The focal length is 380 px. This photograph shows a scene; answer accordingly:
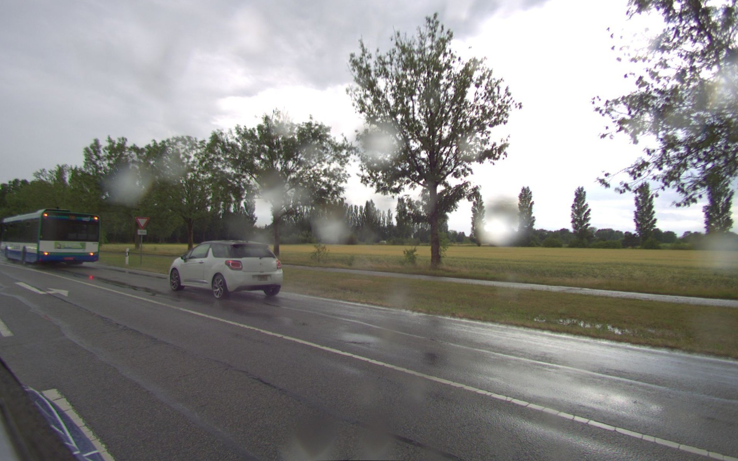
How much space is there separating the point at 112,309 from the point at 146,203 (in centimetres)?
3624

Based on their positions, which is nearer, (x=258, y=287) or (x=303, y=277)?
(x=258, y=287)

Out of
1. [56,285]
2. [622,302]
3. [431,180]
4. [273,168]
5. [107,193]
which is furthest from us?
[107,193]

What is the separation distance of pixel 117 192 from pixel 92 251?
29835 mm

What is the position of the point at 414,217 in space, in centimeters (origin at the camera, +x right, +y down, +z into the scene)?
(265, -61, 1999)

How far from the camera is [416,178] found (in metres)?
20.3

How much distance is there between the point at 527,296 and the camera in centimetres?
1098

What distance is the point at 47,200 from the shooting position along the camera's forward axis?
63.0 meters

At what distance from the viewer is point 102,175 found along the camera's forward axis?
45.5 metres

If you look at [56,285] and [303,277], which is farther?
[56,285]

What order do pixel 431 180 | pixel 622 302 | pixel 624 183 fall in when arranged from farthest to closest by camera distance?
pixel 431 180 > pixel 624 183 > pixel 622 302

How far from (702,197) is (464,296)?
8954 mm

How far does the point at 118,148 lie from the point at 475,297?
4701 centimetres

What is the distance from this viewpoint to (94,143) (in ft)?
148

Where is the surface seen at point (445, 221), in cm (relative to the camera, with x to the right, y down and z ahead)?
(422, -37, 1976)

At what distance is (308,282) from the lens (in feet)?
30.5

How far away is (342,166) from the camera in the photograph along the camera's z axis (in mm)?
30865

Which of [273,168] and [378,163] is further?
[273,168]

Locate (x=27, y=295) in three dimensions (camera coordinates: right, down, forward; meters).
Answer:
(-8.75, 1.68, 9.98)

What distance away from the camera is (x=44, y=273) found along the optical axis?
1665cm

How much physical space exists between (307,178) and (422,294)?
18707 millimetres

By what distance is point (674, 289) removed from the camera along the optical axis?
13.0 meters

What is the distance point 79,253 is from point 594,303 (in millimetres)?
21624
